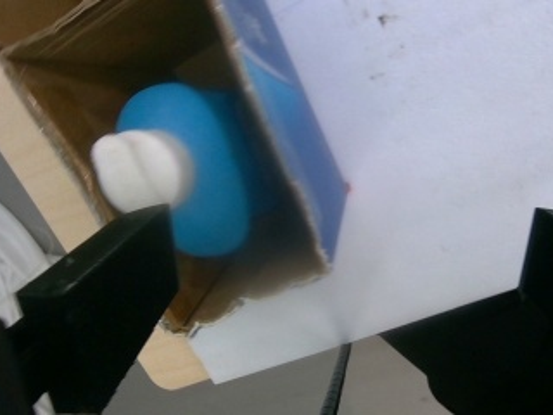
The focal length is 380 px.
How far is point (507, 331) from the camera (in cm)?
46.3
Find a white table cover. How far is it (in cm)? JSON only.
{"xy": [464, 130], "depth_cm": 30.5}
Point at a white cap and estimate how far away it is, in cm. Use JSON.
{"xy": [142, 172], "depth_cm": 13.7}
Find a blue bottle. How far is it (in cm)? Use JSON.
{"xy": [196, 170], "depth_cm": 15.6}
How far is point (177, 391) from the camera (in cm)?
127.4
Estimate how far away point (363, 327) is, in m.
0.368
